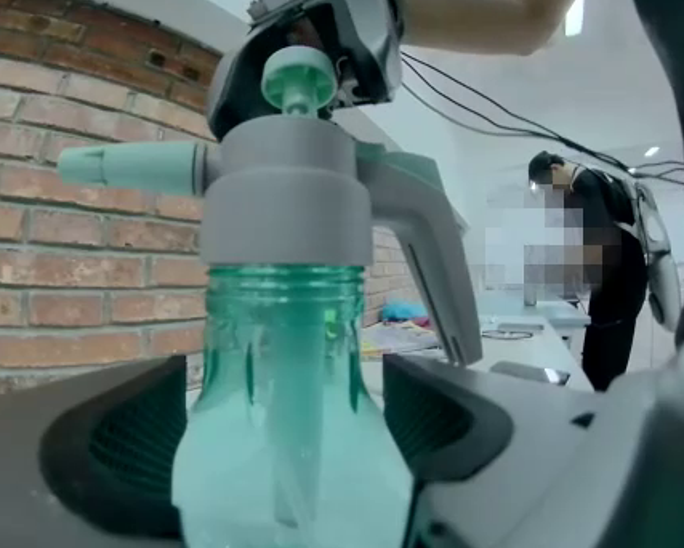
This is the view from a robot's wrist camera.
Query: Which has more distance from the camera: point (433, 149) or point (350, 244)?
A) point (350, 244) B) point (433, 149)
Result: B
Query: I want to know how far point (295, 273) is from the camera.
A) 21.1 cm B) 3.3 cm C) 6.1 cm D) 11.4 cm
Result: C
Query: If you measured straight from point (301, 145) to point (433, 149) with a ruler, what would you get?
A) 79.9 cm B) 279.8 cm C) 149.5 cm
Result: C
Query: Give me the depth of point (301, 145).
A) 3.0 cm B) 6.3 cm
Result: B
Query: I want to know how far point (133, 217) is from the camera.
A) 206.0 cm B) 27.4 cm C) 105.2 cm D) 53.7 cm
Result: B
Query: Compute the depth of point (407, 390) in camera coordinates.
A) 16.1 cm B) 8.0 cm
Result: B
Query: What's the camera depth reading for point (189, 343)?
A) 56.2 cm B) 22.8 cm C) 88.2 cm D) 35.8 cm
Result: D
